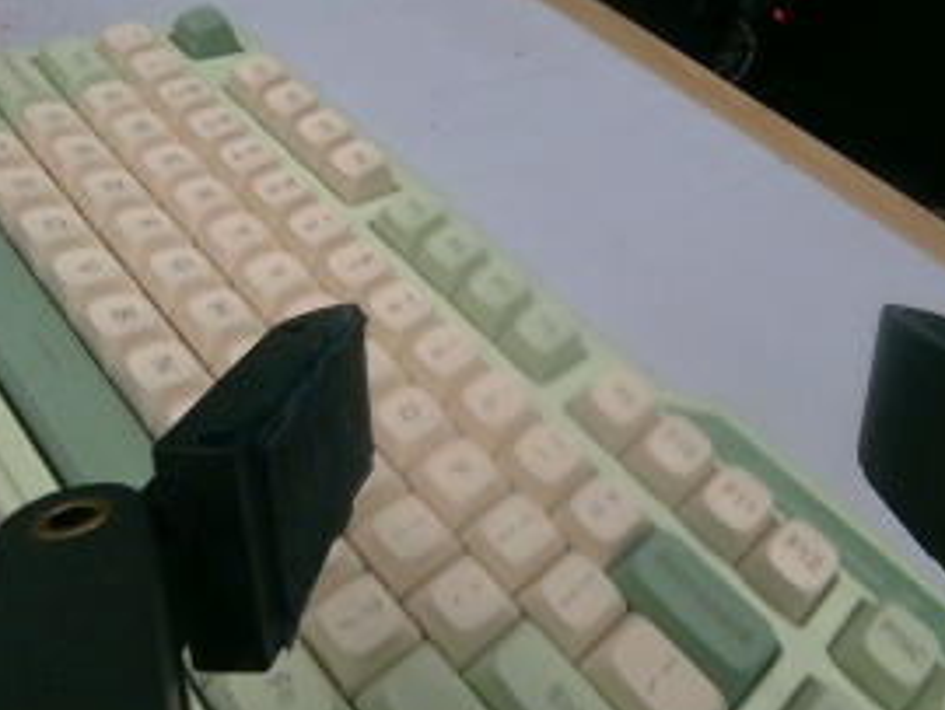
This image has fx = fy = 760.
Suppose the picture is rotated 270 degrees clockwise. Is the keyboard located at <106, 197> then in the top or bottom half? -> bottom
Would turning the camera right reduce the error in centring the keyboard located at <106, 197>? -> no
